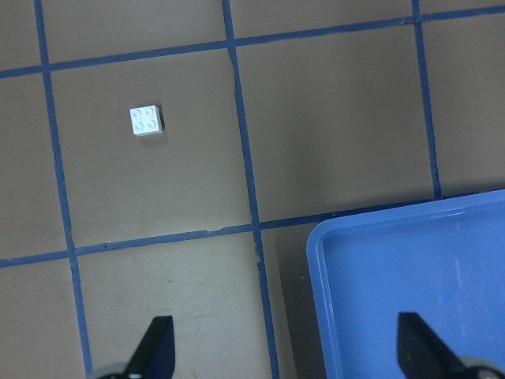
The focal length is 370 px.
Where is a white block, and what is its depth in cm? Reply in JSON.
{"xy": [146, 121], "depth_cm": 45.2}
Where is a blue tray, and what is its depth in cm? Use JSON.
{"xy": [428, 260], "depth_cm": 47.7}
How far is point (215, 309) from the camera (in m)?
0.475
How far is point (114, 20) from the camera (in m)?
0.468
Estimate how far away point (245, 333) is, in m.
0.476
